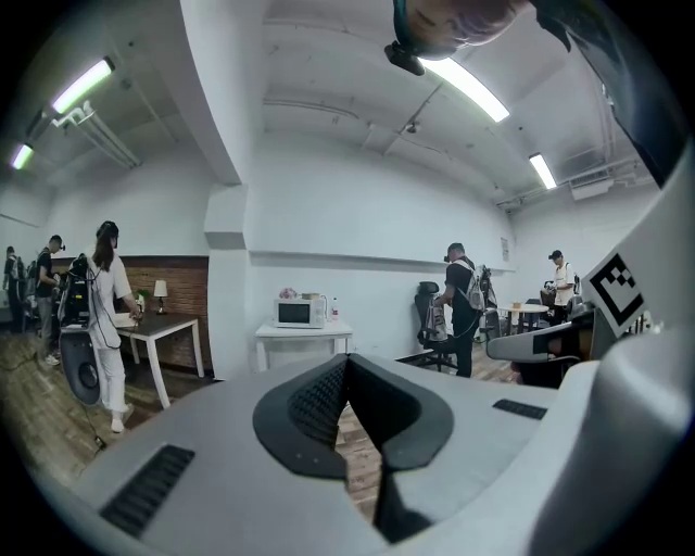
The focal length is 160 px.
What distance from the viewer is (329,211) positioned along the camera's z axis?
1.85 meters

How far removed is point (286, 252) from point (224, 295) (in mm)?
800

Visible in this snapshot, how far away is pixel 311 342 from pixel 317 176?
2032 mm

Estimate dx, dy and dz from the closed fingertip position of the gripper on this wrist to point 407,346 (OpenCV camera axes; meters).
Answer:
(0.890, 0.996, 2.088)

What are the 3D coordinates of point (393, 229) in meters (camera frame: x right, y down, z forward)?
(0.628, -0.607, 2.082)

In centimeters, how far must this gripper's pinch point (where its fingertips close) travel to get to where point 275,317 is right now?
141.9

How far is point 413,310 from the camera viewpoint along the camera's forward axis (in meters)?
2.25

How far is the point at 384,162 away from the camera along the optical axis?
214.7 cm

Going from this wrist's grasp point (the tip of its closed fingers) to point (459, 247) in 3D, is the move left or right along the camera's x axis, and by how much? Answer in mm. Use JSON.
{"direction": "right", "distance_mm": 1299}

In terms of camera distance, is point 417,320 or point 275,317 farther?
point 417,320

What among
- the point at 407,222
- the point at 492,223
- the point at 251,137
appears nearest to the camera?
the point at 251,137

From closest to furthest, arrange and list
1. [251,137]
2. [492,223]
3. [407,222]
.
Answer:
[251,137] < [407,222] < [492,223]

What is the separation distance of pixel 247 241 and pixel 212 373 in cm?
167.4

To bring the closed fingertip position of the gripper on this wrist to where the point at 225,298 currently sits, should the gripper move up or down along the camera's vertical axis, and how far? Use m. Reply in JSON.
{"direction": "down", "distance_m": 0.182}

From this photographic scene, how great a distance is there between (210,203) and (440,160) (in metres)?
3.32

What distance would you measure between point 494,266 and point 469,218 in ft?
4.00

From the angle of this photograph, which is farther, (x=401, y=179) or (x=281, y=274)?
(x=401, y=179)

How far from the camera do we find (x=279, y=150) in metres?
1.72

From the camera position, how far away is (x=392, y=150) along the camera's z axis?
2110mm

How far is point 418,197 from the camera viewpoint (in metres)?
2.27

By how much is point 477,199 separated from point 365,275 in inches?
123.97

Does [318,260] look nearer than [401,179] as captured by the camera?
Yes

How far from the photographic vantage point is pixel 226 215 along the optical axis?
1358 millimetres

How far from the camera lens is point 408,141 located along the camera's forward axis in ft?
6.16

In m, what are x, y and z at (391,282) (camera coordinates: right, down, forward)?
(0.615, 0.103, 2.179)

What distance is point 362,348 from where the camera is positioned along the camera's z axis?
2.01 meters

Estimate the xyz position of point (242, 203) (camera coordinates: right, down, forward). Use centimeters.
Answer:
(-104.1, -72.3, 141.1)
